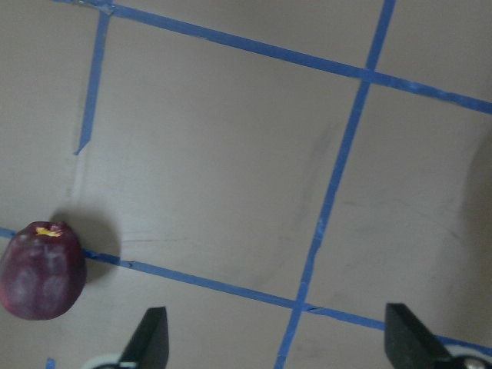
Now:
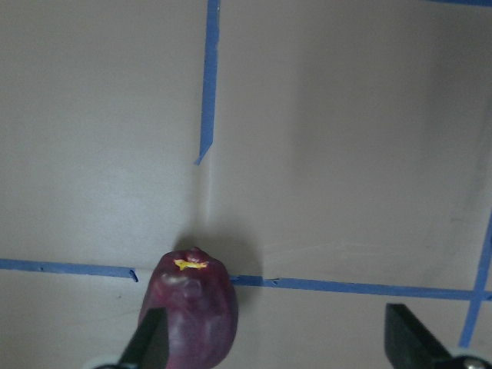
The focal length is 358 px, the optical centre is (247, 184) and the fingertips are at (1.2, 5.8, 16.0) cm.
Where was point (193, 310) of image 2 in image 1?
[34, 267]
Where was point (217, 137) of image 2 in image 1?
[95, 137]
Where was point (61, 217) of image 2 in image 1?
out of view
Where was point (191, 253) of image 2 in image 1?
[55, 225]
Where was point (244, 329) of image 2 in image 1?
[93, 298]
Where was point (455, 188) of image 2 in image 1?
[284, 212]
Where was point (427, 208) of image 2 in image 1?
[260, 224]
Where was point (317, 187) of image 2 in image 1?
[173, 191]
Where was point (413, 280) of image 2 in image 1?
[245, 282]
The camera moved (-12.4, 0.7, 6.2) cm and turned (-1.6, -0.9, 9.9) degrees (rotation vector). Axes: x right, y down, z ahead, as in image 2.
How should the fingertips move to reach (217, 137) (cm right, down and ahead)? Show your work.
Same point in image 1: (95, 137)
Lens distortion: small
Corrected for the turn = (95, 137) rotated by (1.6, 0.9, -9.9) degrees = (94, 153)
Disparity in x = 94 − 217 = -123 px
Pixels from centre = 94 − 247 = -153 px
Depth = (focal length × move right − pixels from centre × move ahead) ÷ disparity = (358 × (-12.4) − (-153) × 6.2) ÷ (-123) = (-4439.2 − (-948.6)) ÷ (-123) = -3490.6 ÷ (-123) = 28.4 cm
Right of the camera = (x − centre x) × depth ÷ focal length = (217 − 247) × 28.4 ÷ 358 = -2.4 cm
Down from the camera = (y − centre y) × depth ÷ focal length = (137 − 184) × 28.4 ÷ 358 = -3.7 cm
From the fingertips = (right, down, depth) − fingertips = (-2.4, -3.7, 28.4) − (1.2, 5.8, 16.0) = (-3.6, -9.5, 12.4) cm
Would closing now pinch that exact spot? no
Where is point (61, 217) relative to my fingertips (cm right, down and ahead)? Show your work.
Same point in image 1: out of view, so can't triangulate
Estimated depth ≈ 29.6 cm
Right of the camera = (x − centre x) × depth ÷ focal length = (61 − 247) × 29.6 ÷ 358 = -15.4 cm
Down from the camera = (y − centre y) × depth ÷ focal length = (217 − 184) × 29.6 ÷ 358 = 2.7 cm
From the fingertips = (right, down, depth) − fingertips = (-15.4, 2.7, 29.6) − (1.2, 5.8, 16.0) = (-16.6, -3.1, 13.6) cm
Would closing now pinch that exact spot? no
